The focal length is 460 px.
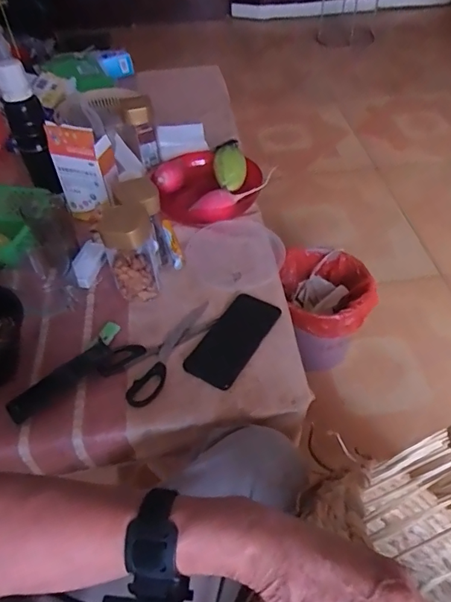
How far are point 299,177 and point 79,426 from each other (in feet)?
3.921

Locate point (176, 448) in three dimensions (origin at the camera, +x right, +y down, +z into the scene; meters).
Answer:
(-0.066, 0.200, 0.619)

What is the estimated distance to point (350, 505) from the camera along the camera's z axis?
0.439 m

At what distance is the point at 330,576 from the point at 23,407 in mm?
438

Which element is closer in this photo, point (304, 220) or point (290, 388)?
point (290, 388)

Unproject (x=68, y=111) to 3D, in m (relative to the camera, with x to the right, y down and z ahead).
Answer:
(-0.356, -0.430, 1.033)

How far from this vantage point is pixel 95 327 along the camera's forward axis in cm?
68.9

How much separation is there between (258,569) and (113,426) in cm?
32.7

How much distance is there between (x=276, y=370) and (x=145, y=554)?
34.6cm

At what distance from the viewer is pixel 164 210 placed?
856mm

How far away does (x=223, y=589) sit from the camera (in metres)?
0.459

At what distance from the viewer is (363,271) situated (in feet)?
3.395

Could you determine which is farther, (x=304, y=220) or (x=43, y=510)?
(x=304, y=220)

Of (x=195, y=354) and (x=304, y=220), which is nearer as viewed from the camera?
(x=195, y=354)

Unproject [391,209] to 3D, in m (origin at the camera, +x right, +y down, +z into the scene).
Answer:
(0.529, -0.293, 1.454)

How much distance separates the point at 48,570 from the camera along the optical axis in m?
0.310

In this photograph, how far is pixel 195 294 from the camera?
0.738m

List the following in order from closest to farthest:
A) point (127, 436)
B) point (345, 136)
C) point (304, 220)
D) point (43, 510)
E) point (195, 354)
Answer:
point (43, 510) < point (127, 436) < point (195, 354) < point (304, 220) < point (345, 136)

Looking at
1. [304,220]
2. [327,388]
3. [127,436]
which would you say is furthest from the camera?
[304,220]

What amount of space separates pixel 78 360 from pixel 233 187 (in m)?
0.433

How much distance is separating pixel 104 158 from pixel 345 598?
27.86 inches

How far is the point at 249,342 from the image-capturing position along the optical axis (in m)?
0.653

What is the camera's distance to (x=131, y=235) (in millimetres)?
626
